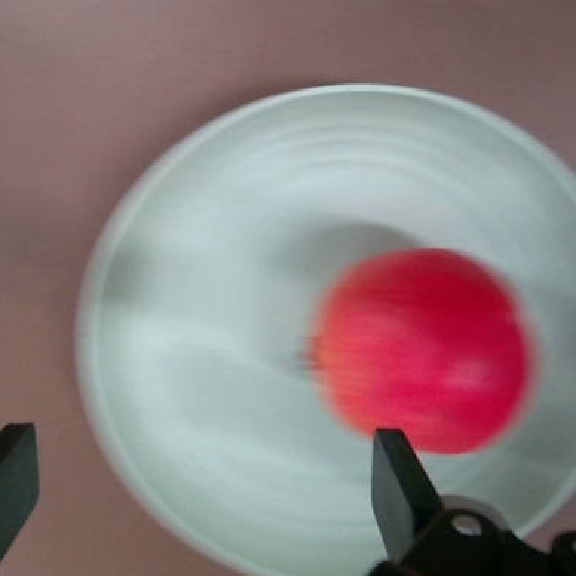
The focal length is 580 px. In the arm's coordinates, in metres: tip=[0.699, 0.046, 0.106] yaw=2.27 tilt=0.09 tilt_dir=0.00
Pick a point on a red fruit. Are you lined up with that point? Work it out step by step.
Red fruit: pixel (425, 348)
Spot straight below the gripper: (233, 323)
Gap right in the image ≈ 0.070 m
Gap up in the image ≈ 0.013 m, after correcting for the viewing angle (in raw pixels, the point is below the landing spot)
Image right, in the arm's axes = (cos(yaw), sin(yaw)) = (cos(2.27), sin(2.27)) = (-0.644, 0.765)
Image up, in the arm's axes = (-sin(yaw), cos(yaw)) = (-0.765, -0.644)
Move = gap right * image right + gap up * image up = 0.070 * (-0.644, 0.765) + 0.013 * (-0.765, -0.644) = (-0.055, 0.045) m
Target = tip + move = (0.699, 0.046) + (-0.055, 0.045) = (0.644, 0.091) m
Distance to move = sqrt((-0.055)^2 + 0.045^2) = 0.071 m
Lined up (within 0.02 m)? 0.071 >= 0.02, so no
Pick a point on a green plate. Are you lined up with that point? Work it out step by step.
Green plate: pixel (199, 316)
Spot straight below the gripper: (233, 323)
Gap right in the image ≈ -0.015 m
Gap up in the image ≈ 0.004 m
Image right, in the arm's axes = (cos(yaw), sin(yaw)) = (cos(2.27), sin(2.27)) = (-0.644, 0.765)
Image up, in the arm's axes = (-sin(yaw), cos(yaw)) = (-0.765, -0.644)
Move = gap right * image right + gap up * image up = -0.015 * (-0.644, 0.765) + 0.004 * (-0.765, -0.644) = (0.007, -0.014) m
Target = tip + move = (0.699, 0.046) + (0.007, -0.014) = (0.706, 0.032) m
Distance to move = sqrt(0.007^2 + (-0.014)^2) = 0.016 m
Lined up (within 0.02 m)? 0.016 < 0.02, so yes
